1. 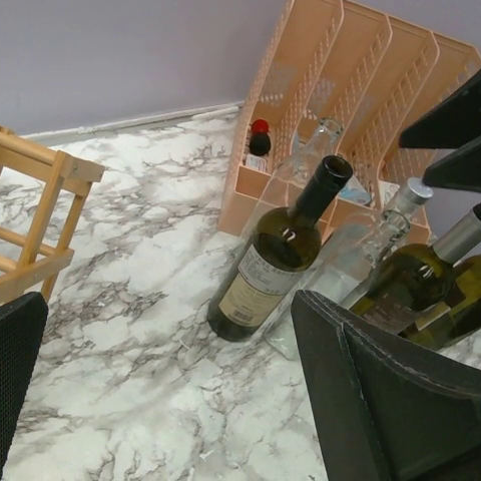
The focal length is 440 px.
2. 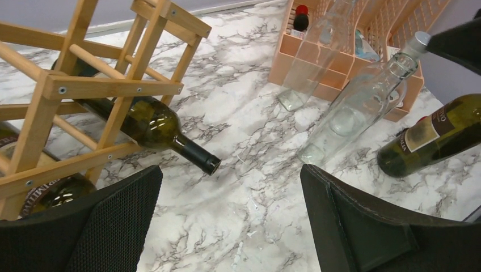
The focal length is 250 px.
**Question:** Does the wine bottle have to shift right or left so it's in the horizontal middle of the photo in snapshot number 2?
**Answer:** Right.

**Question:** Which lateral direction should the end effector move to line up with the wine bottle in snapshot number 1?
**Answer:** Right.

